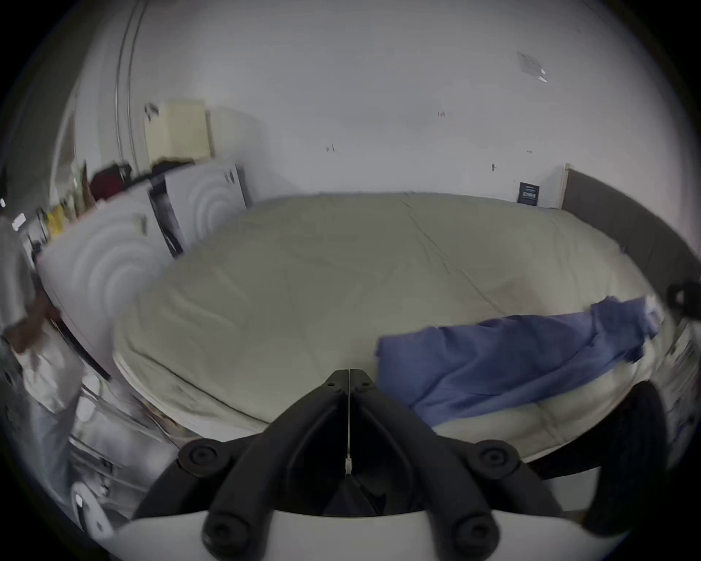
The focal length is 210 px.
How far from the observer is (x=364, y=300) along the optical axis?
0.365m

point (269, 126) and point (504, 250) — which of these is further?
point (269, 126)

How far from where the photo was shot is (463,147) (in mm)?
908

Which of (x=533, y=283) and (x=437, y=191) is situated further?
(x=437, y=191)

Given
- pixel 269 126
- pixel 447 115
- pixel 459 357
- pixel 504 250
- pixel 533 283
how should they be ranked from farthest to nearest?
pixel 269 126 > pixel 447 115 > pixel 504 250 > pixel 533 283 > pixel 459 357

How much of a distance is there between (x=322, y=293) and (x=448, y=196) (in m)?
0.941

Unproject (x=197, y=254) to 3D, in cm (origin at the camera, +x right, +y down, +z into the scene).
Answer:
(-54.2, -9.5, 60.1)

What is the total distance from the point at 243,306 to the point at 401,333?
0.975 ft

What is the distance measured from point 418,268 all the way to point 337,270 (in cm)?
17.7

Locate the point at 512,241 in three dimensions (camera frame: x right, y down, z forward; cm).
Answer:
(50.1, -12.3, 51.2)

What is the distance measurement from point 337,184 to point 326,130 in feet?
1.109

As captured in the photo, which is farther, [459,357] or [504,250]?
[504,250]

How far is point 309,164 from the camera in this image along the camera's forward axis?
112.6 cm

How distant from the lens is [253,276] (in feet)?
1.503

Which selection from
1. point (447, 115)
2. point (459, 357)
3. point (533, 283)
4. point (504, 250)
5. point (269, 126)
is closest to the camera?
point (459, 357)

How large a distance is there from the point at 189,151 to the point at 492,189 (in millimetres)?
1862

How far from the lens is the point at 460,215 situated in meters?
0.701

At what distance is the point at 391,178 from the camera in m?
1.104

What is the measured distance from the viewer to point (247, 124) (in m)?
0.983

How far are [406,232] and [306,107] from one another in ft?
3.330

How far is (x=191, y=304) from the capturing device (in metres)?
0.384

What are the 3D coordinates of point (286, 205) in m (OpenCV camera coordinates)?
(-0.324, -0.380, 0.969)

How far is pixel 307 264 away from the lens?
0.476m
